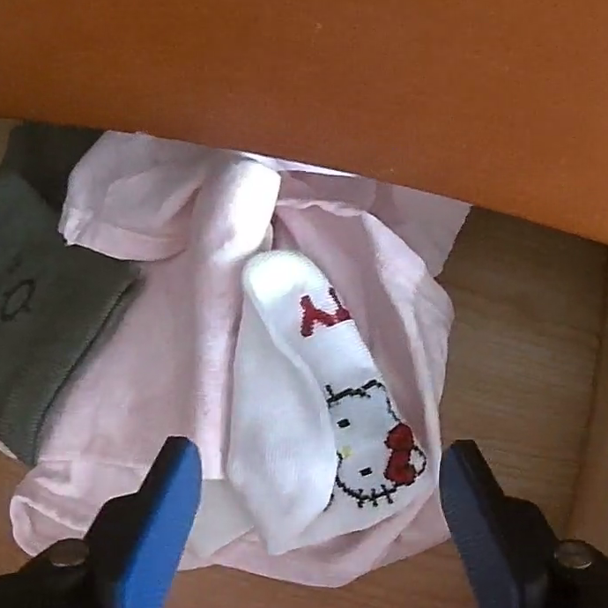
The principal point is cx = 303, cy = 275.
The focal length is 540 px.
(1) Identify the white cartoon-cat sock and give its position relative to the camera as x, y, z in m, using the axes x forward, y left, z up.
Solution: (0.133, -0.002, -0.038)
